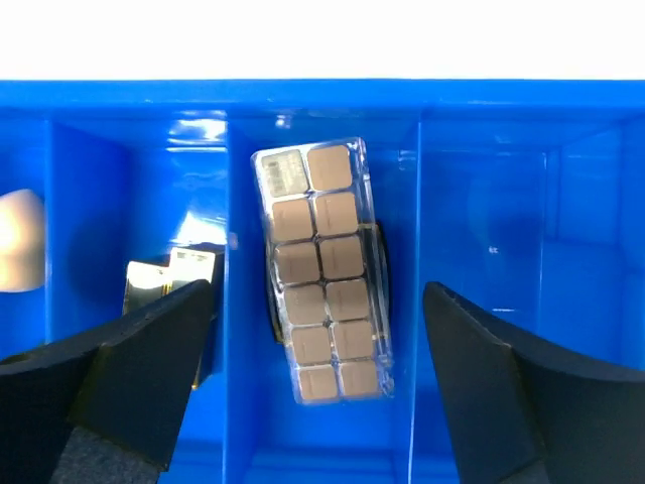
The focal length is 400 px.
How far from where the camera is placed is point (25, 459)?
65 mm

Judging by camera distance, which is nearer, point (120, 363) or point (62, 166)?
point (120, 363)

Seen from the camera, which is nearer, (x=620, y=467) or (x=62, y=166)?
(x=620, y=467)

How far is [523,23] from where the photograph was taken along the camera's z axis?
22.0 centimetres

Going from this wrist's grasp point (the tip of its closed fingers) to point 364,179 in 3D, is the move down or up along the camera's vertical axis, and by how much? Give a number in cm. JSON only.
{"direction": "up", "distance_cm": 4.8}

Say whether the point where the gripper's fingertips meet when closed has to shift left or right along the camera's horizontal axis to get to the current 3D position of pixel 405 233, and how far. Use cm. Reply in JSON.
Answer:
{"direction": "right", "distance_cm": 4.2}

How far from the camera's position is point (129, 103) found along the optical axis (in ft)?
0.48

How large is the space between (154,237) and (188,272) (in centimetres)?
4.2

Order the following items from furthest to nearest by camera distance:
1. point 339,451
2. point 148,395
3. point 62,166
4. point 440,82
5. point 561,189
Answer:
1. point 339,451
2. point 561,189
3. point 62,166
4. point 440,82
5. point 148,395

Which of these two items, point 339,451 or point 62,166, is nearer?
point 62,166

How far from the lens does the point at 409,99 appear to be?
0.14 m

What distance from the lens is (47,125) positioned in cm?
17.4

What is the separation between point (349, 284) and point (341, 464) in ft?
0.35

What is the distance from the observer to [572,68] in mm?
220

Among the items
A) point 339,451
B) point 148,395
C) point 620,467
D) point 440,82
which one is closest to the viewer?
point 620,467

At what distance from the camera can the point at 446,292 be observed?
0.414ft

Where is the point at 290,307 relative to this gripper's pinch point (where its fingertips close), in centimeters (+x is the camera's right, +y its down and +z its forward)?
(-1.4, 1.4, 4.4)

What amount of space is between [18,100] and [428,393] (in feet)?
0.78

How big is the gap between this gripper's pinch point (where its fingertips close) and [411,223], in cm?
5.8

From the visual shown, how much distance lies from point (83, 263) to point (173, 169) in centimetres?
7.0

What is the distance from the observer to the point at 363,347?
0.627ft

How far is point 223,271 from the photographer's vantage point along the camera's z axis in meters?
0.21

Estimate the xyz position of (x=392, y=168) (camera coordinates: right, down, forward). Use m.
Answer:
(0.034, -0.039, 0.221)

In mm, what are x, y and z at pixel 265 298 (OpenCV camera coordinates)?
(-36, 32, 214)

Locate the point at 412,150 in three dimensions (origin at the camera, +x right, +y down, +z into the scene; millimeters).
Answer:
(37, -40, 181)

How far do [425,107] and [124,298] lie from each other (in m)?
0.17

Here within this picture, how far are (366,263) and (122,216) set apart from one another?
142 millimetres
